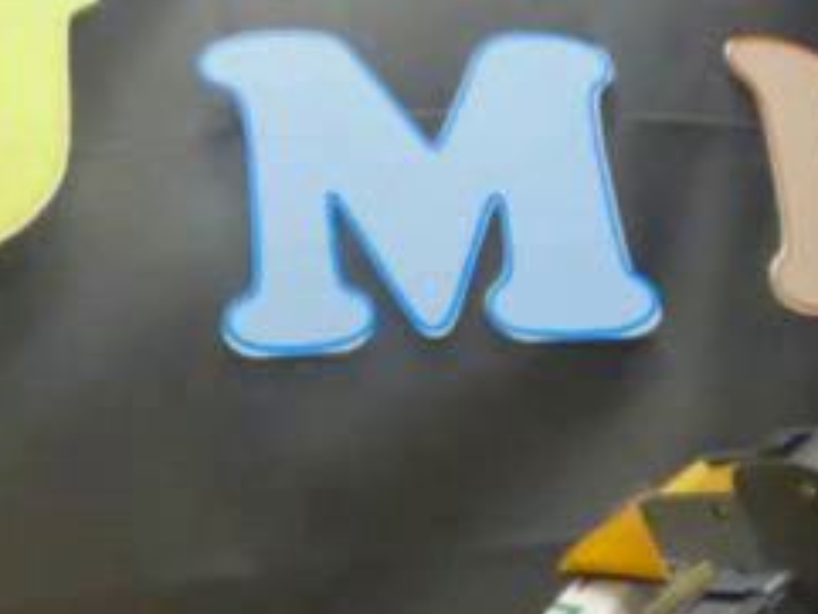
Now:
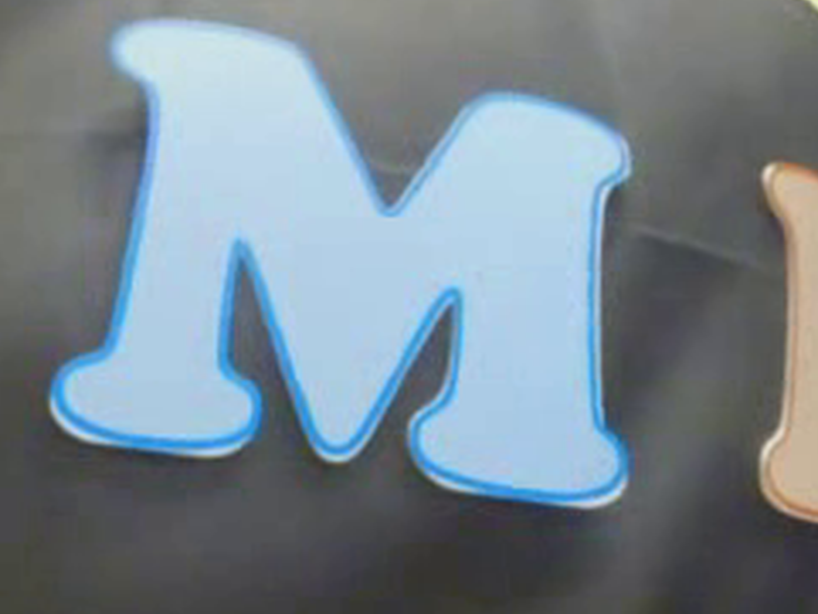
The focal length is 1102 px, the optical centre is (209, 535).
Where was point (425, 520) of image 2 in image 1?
[515, 367]
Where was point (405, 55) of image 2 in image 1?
[418, 21]
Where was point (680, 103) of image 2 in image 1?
[643, 7]
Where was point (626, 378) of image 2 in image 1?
[647, 232]
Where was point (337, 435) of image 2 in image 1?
[434, 318]
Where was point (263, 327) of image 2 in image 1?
[362, 251]
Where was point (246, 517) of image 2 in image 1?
[383, 389]
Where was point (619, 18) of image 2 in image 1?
out of view
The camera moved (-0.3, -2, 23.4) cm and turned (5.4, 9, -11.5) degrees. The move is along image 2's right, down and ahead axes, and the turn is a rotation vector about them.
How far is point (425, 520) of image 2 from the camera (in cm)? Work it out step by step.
Match in image 1: (515, 367)
Lens distortion: too large to triangulate
Estimated depth ≈ 63.6 cm
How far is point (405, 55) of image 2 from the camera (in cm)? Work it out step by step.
Match in image 1: (418, 21)
Lens distortion: too large to triangulate
Estimated depth ≈ 68.2 cm
